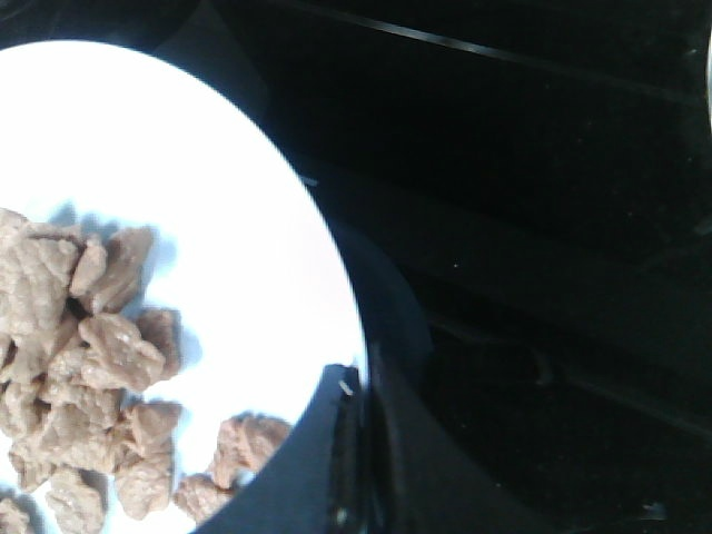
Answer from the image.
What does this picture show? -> Pieces of brown cooked meat sit on a white plate on a shiny black surface, with a dark, blurry gripper at the bottom edge.
The surface at (629, 46) is how far from the camera? Answer in a sentence. -> From the viewpoint of this photo, the surface at (629, 46) is 182 mm away.
Length of the straight line joining the meat located at (89, 367) and the surface at (516, 25)? Answer in a sentence. -> The actual distance between the meat located at (89, 367) and the surface at (516, 25) is close to 174 mm.
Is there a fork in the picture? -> No, there isn't.
